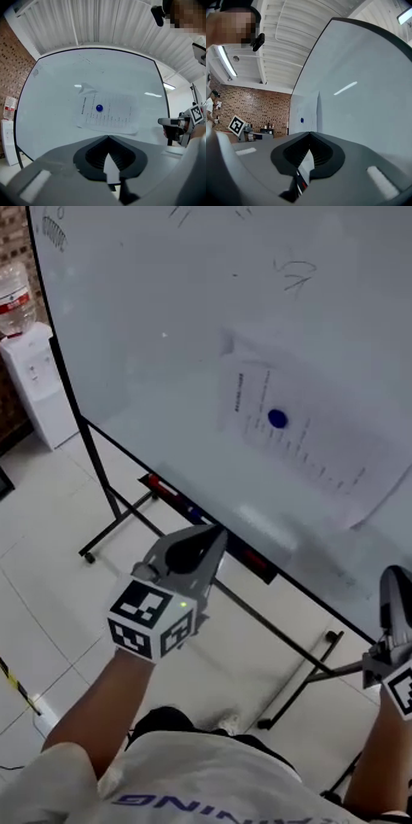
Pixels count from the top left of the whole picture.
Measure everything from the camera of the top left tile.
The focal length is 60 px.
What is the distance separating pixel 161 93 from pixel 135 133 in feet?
0.98

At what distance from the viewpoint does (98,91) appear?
275 mm

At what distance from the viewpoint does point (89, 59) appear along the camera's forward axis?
0.33 meters

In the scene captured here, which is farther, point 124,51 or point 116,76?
point 124,51

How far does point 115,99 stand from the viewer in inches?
10.61

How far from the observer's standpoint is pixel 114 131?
9.25 inches

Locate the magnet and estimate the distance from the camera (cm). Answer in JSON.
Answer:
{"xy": [99, 108], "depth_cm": 25.4}

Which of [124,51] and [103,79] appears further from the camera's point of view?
[124,51]

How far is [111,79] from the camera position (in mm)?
295

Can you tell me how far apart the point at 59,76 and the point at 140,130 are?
0.51 meters

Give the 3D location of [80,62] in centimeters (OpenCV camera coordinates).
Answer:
(-13.8, -24.9, 32.0)

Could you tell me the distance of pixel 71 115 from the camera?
0.803ft

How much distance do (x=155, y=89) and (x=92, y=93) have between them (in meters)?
0.37

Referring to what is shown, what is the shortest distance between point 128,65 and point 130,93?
0.20 metres

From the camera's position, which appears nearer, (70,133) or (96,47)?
(70,133)

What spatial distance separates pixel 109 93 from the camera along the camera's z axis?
275 millimetres

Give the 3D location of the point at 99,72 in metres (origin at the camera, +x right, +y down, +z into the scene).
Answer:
(-0.021, -0.162, 0.303)

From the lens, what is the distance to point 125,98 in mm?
272
